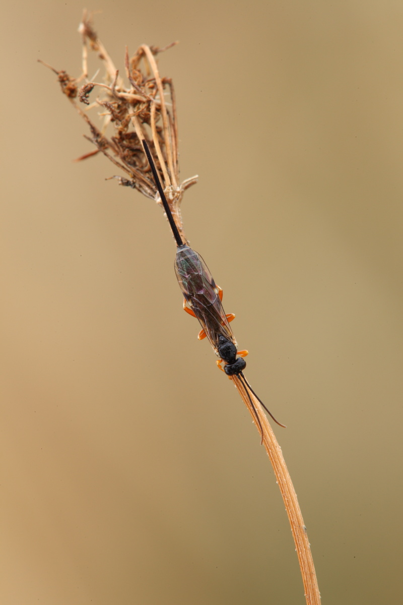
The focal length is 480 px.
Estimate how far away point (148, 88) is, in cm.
3.2
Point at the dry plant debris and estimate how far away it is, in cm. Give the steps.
Pixel: (130, 118)
Edges: (83, 14), (185, 239)
Size in the image = sqrt((185 - 83)^2 + (239 - 14)^2) = 247 px
Physical size ≈ 1.6 cm
Distance from the camera = focal length * physical size / size in the image = 480 * 1.6 / 247 = 3.1 cm
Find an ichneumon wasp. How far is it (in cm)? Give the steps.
Pixel: (207, 303)
Edges: (142, 141), (260, 434)
Size in the image = sqrt((260 - 142)^2 + (434 - 141)^2) = 316 px
Physical size ≈ 2.4 cm
Distance from the camera = focal length * physical size / size in the image = 480 * 2.4 / 316 = 3.6 cm
